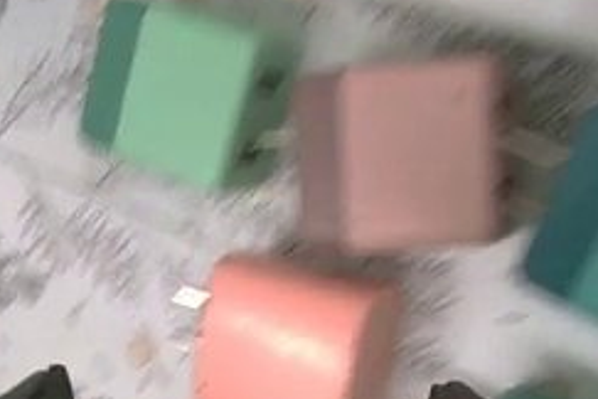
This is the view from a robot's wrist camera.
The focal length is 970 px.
Question: If this photo were rotated 180 degrees, which would then sit nearer the top edge, the dusty pink plug at (397, 151) or the salmon plug at (296, 348)? Answer in JSON.
Answer: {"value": "the salmon plug"}

Question: Which side of the dusty pink plug at (397, 151), right or left in the camera view, faces away from the green plug at (193, 94)? Answer in JSON.
Answer: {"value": "right"}

Question: If objects were handed over in order from the top of the image to the bottom, which of the dusty pink plug at (397, 151) or the salmon plug at (296, 348) would be handed over last? Answer in JSON.
Answer: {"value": "the salmon plug"}

Question: If you cut out the dusty pink plug at (397, 151) and the green plug at (193, 94) and pasted them in a row reversing their left-to-right order, which would be leftmost, the dusty pink plug at (397, 151) or the green plug at (193, 94)? Answer in JSON.
Answer: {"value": "the dusty pink plug"}

